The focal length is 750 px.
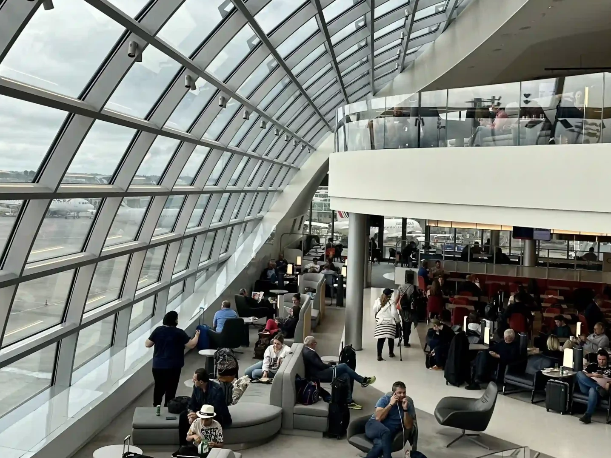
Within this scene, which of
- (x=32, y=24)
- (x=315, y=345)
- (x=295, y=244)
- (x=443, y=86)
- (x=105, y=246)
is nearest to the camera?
(x=32, y=24)

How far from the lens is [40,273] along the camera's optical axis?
10960mm

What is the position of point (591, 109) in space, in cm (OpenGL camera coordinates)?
(471, 198, -1258)

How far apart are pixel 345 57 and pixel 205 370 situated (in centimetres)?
1145

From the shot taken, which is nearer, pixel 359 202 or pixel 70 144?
pixel 70 144

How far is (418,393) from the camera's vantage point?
48.2ft

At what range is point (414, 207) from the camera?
16003mm

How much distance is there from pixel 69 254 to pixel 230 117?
20.0 feet

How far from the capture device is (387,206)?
16704 mm

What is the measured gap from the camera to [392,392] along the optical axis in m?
11.4

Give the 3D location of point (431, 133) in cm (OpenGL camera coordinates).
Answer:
(255, 195, -1530)

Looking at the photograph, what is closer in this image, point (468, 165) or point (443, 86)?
point (468, 165)

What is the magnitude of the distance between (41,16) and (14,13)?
89 centimetres

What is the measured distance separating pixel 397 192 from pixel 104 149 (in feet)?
21.8

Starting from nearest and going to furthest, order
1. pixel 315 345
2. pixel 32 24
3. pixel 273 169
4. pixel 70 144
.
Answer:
pixel 32 24
pixel 70 144
pixel 315 345
pixel 273 169

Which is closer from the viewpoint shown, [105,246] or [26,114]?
[26,114]

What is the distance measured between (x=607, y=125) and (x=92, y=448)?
9.53 m

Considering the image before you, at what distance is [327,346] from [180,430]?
29.8ft

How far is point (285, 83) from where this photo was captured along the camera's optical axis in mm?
18979

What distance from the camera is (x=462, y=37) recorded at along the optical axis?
18.9 meters

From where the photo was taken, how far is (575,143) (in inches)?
504

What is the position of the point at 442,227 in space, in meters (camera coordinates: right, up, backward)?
(6.53, 0.09, -36.42)

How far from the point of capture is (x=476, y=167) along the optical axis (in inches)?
566
